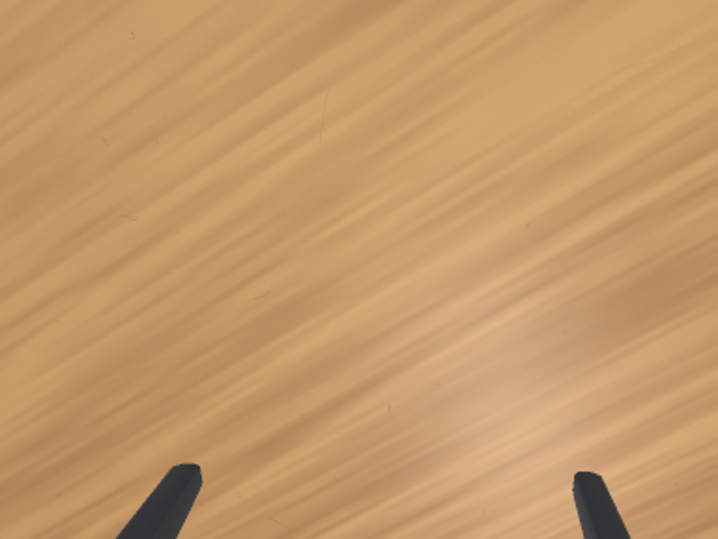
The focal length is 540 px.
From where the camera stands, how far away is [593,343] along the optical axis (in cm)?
16.0

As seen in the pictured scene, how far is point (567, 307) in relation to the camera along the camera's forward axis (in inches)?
6.19

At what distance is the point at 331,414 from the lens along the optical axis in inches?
7.12

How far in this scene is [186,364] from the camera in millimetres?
181

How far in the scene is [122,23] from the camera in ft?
0.48

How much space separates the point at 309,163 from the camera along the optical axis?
0.501 feet

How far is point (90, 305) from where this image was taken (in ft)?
0.58

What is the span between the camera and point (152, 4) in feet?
0.47
